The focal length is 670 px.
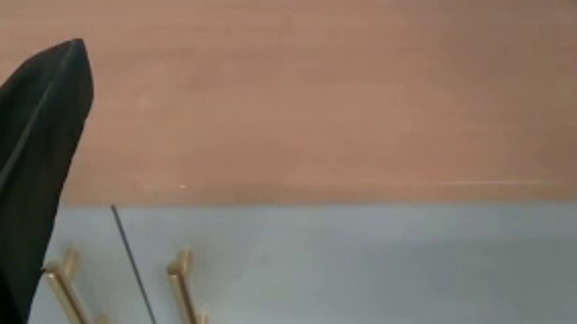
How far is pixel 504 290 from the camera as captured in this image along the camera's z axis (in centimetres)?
51.0

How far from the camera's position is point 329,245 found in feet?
1.476

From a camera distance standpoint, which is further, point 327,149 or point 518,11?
point 518,11

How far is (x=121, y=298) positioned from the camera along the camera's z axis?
1.677ft

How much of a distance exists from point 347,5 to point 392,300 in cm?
23.0

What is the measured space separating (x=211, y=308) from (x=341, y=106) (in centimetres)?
19.8

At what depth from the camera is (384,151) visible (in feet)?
1.342

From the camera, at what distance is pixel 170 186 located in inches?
15.48

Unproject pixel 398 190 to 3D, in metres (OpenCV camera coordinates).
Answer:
(0.064, 0.016, 0.392)

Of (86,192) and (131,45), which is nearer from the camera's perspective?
(86,192)

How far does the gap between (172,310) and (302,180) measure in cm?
19.5

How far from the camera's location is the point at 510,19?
49.3 centimetres

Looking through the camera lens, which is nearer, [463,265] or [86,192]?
[86,192]

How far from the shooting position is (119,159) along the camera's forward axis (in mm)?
406

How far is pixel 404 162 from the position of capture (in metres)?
0.404

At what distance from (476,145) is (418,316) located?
19.3cm

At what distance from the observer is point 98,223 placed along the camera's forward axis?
0.417m

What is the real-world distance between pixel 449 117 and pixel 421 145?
0.107 feet

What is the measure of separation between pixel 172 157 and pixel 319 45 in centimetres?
14.1

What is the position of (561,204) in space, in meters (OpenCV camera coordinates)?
(0.162, 0.025, 0.396)

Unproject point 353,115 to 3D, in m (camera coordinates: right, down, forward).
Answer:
(0.042, -0.031, 0.430)
